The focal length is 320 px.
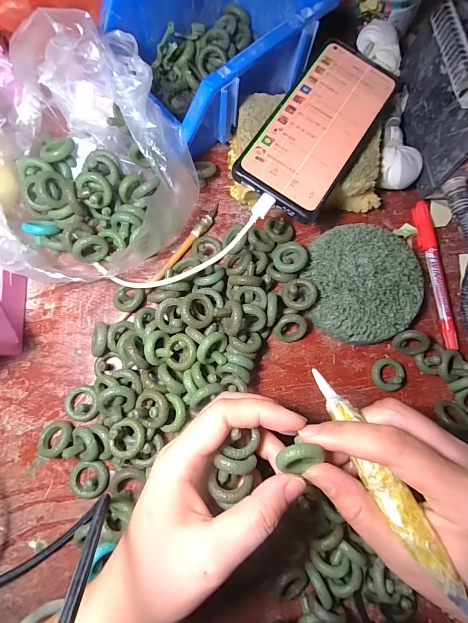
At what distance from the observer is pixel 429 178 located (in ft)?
0.910

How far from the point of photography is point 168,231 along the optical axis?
28.0 centimetres

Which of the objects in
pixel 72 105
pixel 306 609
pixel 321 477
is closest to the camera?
pixel 321 477

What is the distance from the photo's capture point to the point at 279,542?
0.781ft

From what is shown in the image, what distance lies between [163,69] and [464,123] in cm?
26.2

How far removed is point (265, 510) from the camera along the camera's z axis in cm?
16.0

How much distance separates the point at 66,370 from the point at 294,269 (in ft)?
0.670

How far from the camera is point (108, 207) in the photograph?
0.264 metres

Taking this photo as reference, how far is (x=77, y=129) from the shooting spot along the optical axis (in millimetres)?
262

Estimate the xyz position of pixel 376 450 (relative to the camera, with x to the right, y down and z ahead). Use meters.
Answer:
(0.071, 0.070, 0.158)

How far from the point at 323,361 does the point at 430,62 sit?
0.271m

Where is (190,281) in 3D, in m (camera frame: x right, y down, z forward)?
(-0.036, -0.025, 0.264)

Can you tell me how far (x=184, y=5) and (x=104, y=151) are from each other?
15.6 cm

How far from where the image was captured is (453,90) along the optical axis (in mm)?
247

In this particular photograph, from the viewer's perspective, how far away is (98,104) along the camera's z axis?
0.899 ft

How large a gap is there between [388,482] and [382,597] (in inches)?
4.89

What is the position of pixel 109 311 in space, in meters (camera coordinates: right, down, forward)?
(-0.108, 0.000, 0.273)

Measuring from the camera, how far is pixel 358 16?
1.055 ft

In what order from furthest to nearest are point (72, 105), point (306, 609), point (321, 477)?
point (72, 105) → point (306, 609) → point (321, 477)

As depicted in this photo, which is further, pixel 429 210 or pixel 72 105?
pixel 429 210

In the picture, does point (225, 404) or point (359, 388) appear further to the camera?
point (359, 388)

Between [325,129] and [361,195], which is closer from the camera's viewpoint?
[325,129]

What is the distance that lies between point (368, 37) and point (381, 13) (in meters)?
0.048
